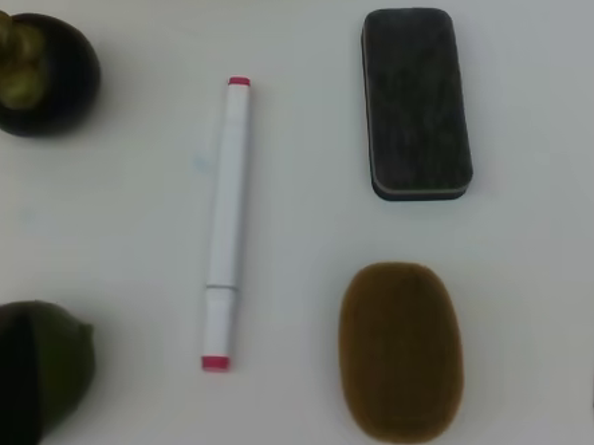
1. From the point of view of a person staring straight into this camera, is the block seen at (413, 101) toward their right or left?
left
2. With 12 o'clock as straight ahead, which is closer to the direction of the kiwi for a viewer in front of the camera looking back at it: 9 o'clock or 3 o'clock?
9 o'clock
